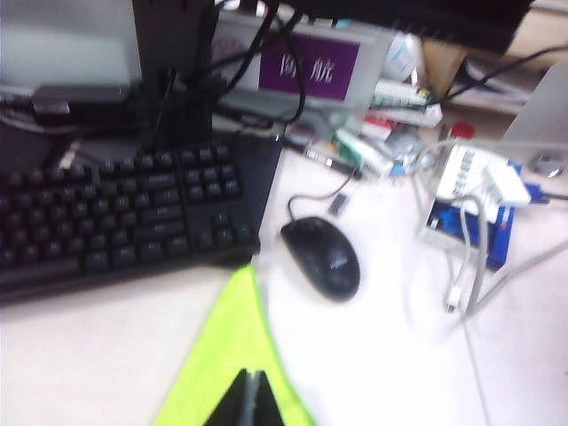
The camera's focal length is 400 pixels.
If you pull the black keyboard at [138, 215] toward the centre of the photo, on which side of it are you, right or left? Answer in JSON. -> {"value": "right"}
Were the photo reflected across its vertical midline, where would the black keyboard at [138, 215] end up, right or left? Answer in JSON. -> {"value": "right"}
